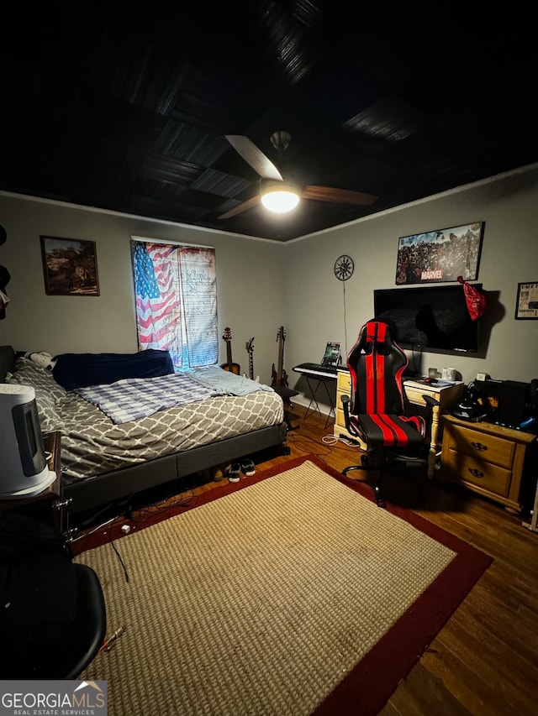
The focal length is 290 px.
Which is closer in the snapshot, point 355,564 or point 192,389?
point 355,564

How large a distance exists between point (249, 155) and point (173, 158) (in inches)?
34.1

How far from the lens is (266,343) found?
478cm

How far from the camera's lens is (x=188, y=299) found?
3924 mm

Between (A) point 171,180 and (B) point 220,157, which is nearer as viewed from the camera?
(B) point 220,157

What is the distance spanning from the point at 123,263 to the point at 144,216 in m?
0.62

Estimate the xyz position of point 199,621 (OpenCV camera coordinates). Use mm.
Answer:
(-335, 1275, 1401)

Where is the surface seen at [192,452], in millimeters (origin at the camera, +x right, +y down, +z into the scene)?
(-621, 760, 2344)

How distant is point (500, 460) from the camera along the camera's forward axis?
2.14 meters

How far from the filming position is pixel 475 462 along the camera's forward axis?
2.28m

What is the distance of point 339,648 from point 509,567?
116 cm

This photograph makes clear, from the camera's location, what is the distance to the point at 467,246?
2633mm

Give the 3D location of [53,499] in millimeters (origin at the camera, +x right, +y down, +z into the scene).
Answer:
(-894, 585, 1203)

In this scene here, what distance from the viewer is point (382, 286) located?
3361 millimetres

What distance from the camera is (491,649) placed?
1.29 m

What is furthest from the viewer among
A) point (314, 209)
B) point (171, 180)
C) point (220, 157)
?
point (314, 209)

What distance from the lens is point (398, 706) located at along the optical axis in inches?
43.7

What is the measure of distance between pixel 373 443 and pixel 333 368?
1780 mm

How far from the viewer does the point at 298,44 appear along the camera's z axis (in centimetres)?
126

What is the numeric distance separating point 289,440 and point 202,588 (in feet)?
6.34

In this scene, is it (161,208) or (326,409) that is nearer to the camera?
(161,208)

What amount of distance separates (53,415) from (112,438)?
0.44m

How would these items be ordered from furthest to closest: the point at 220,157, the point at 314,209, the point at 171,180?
the point at 314,209 > the point at 171,180 > the point at 220,157
